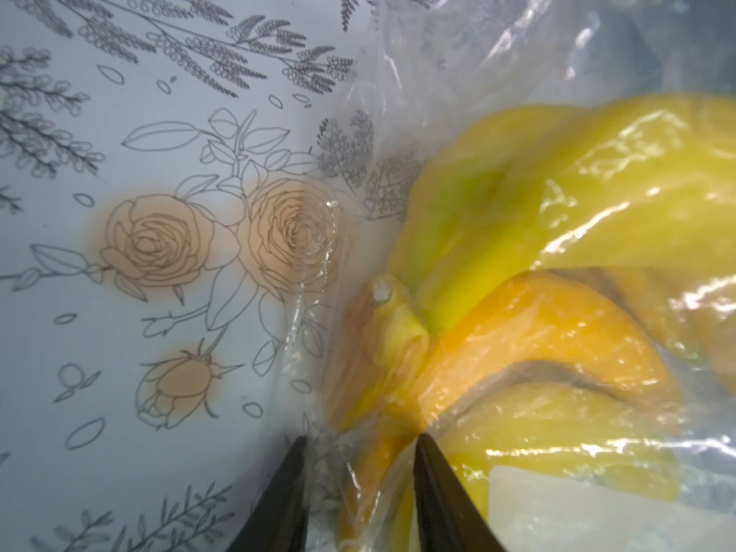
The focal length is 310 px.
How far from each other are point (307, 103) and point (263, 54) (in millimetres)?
22

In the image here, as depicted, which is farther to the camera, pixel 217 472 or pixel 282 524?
pixel 217 472

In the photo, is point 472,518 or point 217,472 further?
point 217,472

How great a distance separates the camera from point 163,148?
0.305ft

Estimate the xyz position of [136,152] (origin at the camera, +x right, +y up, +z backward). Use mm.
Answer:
(-69, 35, -90)

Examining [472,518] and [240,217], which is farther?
[240,217]

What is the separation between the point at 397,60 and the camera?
14.1cm

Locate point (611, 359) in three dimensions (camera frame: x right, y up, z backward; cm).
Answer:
(7.2, -2.3, -9.5)

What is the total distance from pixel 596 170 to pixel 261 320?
9.3 cm

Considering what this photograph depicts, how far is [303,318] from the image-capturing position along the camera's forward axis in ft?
0.344

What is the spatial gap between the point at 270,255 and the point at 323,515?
79 millimetres

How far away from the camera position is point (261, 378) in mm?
96

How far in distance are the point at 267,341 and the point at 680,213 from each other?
10.8 centimetres

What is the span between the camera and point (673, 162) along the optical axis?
6.2 centimetres

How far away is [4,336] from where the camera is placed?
7.2 cm

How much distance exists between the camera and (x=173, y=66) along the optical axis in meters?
0.098

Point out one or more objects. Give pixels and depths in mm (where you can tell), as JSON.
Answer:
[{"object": "zip-top bag", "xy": [439, 71], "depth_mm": 152}, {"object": "orange banana", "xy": [557, 344]}]

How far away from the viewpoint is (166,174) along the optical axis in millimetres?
92
